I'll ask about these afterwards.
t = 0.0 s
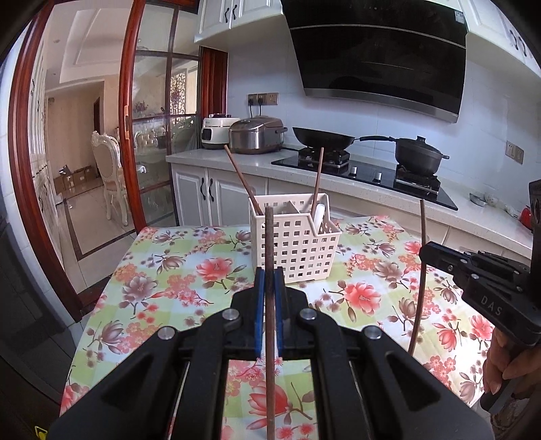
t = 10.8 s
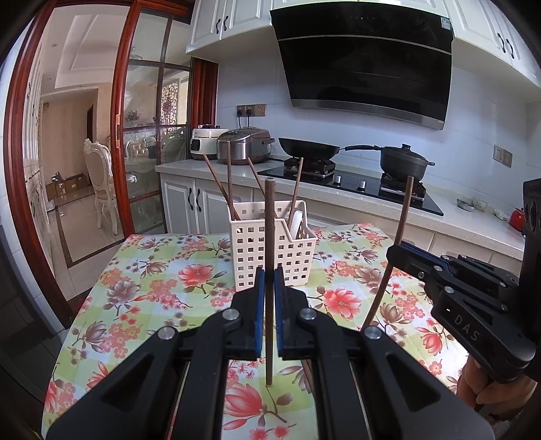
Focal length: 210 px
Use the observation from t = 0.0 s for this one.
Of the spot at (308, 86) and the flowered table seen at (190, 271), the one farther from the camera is the spot at (308, 86).
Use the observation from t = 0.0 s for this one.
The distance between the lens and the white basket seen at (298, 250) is 13.5 in.
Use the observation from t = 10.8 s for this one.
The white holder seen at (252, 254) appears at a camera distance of 13.3 in.
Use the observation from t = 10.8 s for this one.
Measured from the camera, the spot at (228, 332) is 2.9 in away.
